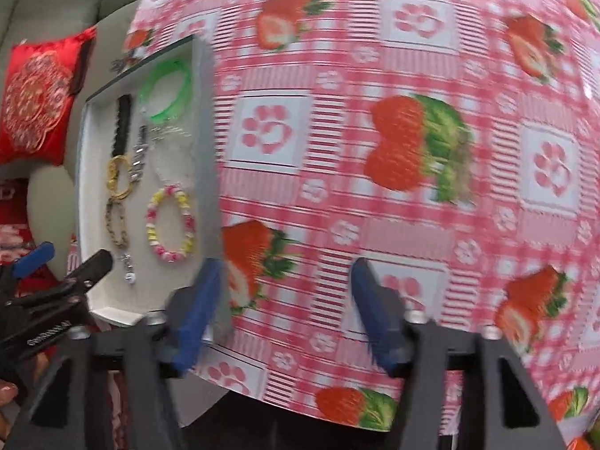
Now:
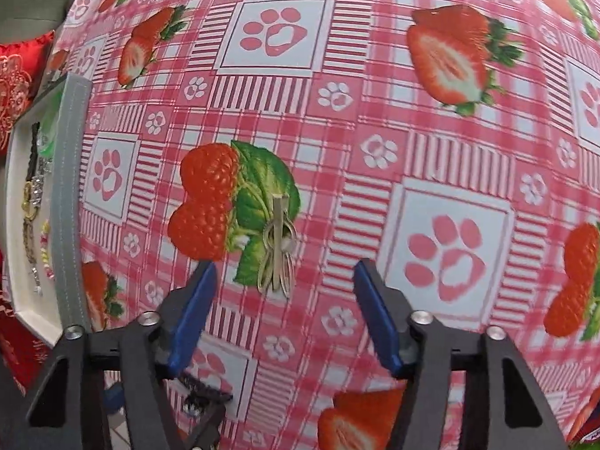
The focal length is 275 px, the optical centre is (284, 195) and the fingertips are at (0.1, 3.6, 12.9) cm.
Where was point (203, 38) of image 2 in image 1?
[356, 17]
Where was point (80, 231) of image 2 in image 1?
[221, 192]
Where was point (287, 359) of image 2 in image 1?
[474, 261]
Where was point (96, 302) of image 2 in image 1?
[244, 267]
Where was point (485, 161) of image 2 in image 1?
[558, 111]
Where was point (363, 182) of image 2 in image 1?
[502, 123]
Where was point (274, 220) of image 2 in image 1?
[457, 149]
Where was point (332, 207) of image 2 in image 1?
[490, 138]
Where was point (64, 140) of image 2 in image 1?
[207, 94]
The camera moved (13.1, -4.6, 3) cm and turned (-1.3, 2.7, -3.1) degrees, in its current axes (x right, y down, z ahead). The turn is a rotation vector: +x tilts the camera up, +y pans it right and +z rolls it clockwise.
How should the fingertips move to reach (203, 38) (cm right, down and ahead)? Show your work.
Same point in image 1: (356, 17)
Lens distortion: too large to triangulate
Depth by eye ≈ 18.2 cm
Right of the camera ≈ -6.3 cm
Down from the camera ≈ -12.3 cm
Offset = (right, down, depth) - fingertips = (-6.3, -12.3, 18.2) - (0.1, 3.6, 12.9) = (-6.4, -15.9, 5.3) cm
Between the fingers? no
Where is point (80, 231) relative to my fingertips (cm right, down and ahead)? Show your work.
Same point in image 1: (221, 192)
Lens distortion: too large to triangulate
Depth by eye ≈ 21.3 cm
Right of the camera ≈ -20.0 cm
Down from the camera ≈ 3.5 cm
Offset = (right, down, depth) - fingertips = (-20.0, 3.5, 21.3) - (0.1, 3.6, 12.9) = (-20.1, -0.1, 8.4) cm
Between the fingers? no
